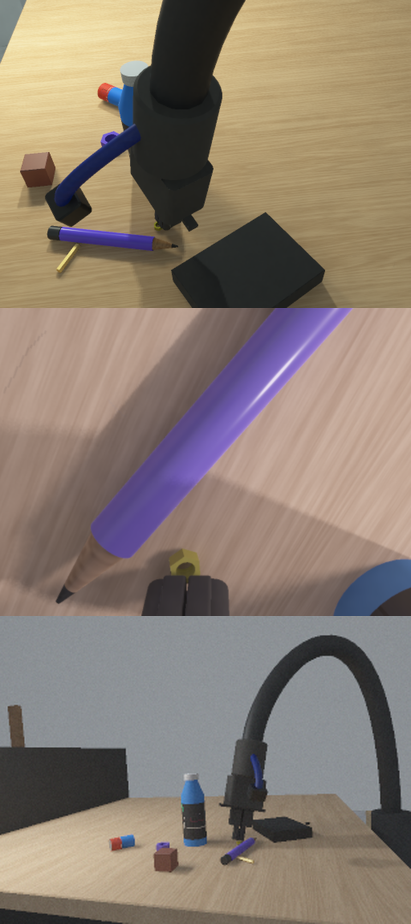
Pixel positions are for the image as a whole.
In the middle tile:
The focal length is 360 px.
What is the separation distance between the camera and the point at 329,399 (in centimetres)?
11.4

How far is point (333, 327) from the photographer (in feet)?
0.303

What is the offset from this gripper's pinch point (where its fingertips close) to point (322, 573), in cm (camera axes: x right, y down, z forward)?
(5.2, 0.1, 1.9)

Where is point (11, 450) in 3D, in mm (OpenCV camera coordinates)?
(-53, -3, 101)

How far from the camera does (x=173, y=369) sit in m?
0.101

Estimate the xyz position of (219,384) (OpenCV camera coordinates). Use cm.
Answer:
(0.4, -2.0, 9.4)

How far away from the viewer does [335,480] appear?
0.126 meters

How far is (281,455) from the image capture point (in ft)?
0.387

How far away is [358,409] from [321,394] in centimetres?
1.5

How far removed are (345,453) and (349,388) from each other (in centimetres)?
2.2

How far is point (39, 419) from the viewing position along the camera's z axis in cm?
9.9

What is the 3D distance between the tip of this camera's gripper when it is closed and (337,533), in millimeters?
59

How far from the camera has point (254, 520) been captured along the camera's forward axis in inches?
4.91

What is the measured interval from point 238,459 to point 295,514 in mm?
31

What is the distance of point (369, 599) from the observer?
136mm

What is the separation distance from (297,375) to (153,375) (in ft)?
0.142

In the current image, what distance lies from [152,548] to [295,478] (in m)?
0.054

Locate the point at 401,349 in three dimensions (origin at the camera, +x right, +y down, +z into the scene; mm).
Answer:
(62, -36, 113)

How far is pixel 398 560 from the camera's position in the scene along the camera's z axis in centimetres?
14.5
